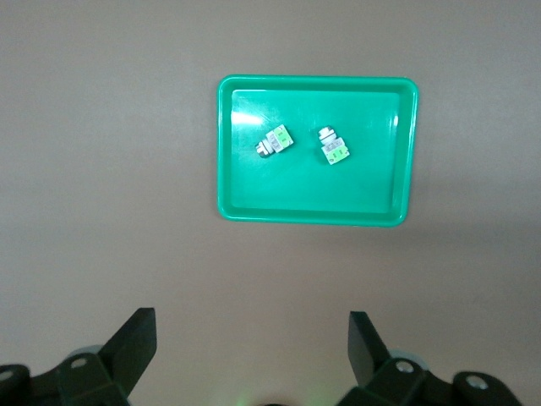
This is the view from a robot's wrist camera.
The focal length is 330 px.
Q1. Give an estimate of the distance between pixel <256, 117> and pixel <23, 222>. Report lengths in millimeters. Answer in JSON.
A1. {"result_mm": 506}

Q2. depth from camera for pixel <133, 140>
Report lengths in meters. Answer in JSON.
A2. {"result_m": 0.602}

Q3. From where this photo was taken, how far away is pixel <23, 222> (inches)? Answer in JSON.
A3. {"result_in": 25.3}

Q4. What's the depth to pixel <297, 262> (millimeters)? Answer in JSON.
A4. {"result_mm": 627}

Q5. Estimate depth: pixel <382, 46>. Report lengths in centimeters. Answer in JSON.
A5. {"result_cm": 54.9}

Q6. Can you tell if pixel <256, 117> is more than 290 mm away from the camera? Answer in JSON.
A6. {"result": true}

